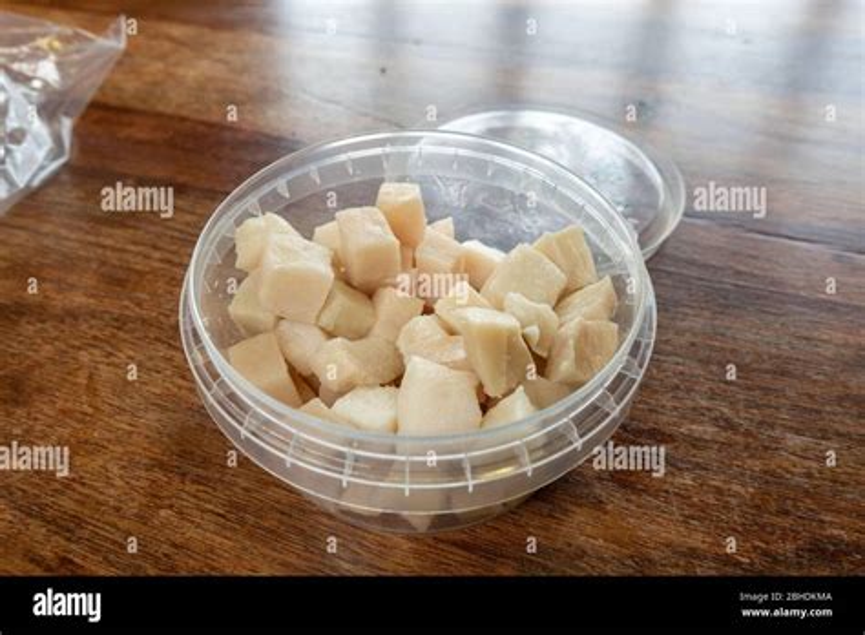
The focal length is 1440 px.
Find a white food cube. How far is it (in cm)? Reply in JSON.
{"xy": [524, 278], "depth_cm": 36.8}
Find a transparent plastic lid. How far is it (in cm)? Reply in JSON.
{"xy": [594, 163], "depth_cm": 46.2}
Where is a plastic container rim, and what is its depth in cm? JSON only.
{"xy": [418, 137], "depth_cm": 40.8}
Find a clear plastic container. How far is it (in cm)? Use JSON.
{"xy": [389, 460], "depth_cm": 33.0}
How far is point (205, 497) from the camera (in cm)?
36.1
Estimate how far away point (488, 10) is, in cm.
55.0
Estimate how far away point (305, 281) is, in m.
0.359
